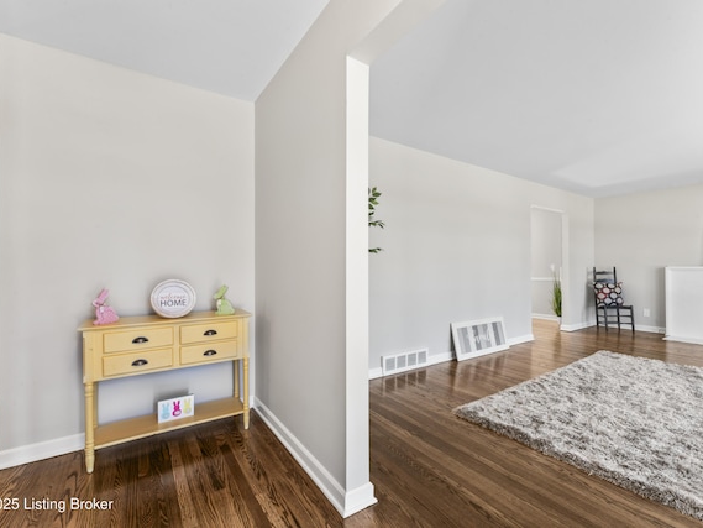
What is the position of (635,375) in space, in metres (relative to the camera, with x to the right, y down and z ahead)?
(2.91, 1.14, 3.32)

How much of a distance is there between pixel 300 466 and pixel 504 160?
12.8 ft

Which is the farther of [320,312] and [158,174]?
[158,174]

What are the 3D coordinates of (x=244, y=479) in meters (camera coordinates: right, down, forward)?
(-0.57, 1.15, 1.85)

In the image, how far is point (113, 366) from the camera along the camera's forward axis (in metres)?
2.04

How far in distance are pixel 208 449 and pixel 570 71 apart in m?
3.38

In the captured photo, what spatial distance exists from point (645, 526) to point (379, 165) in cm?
320

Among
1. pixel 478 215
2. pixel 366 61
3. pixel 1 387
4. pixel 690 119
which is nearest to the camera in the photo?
pixel 366 61

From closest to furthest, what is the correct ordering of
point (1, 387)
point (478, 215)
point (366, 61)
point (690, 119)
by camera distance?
point (366, 61), point (1, 387), point (690, 119), point (478, 215)

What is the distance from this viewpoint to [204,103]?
265 cm

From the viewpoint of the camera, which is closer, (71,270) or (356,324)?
(356,324)

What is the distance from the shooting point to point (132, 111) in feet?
7.89

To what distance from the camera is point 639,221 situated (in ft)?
18.5

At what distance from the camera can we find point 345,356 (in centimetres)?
162

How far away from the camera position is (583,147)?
3593 millimetres

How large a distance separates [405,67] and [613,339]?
5.18 m

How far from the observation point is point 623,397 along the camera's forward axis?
277cm

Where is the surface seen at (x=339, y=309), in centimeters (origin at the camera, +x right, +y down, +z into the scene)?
(-6, 22, 167)

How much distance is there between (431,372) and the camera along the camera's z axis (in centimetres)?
358

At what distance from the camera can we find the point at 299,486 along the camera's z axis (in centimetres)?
178

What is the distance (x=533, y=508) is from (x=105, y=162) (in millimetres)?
3166

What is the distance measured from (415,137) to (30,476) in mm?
3755
